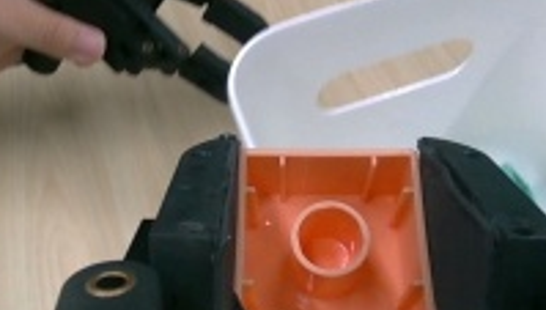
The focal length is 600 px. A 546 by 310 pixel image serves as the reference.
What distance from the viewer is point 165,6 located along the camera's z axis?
1.595ft

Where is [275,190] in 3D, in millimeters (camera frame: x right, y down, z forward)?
(1, 7, 110)

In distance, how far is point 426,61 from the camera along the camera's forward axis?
43.4cm

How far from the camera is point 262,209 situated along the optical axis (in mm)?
109

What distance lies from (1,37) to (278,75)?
155 mm

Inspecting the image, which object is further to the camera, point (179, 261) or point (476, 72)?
point (476, 72)

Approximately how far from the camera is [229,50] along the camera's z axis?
1.475 feet

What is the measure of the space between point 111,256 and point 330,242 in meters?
0.264

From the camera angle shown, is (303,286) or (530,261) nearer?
(530,261)

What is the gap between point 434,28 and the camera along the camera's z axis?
272 millimetres

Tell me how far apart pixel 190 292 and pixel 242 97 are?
0.162 m

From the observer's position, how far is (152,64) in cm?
31.1

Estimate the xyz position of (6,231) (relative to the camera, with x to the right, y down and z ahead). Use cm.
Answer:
(-16.0, 4.6, 35.9)

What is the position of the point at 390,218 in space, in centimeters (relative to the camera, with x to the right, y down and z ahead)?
(2.1, 1.1, 10.7)

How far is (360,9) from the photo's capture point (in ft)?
0.815

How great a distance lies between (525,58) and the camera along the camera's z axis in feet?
0.983

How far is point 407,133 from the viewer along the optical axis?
1.058 ft

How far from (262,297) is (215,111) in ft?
1.051

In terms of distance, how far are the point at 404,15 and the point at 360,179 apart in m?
0.171

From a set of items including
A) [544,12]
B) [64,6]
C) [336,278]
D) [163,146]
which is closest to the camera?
[336,278]

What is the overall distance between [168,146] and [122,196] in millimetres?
46

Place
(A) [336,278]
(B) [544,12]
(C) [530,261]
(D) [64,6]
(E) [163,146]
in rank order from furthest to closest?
1. (E) [163,146]
2. (D) [64,6]
3. (B) [544,12]
4. (A) [336,278]
5. (C) [530,261]

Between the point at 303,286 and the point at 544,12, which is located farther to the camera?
the point at 544,12
